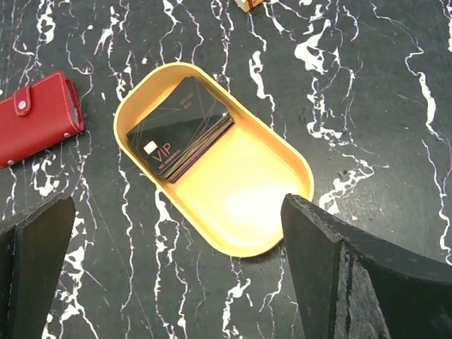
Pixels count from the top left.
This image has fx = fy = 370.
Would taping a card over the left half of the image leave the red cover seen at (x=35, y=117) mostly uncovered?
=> no
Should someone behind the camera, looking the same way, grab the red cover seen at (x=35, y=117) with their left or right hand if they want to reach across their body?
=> right
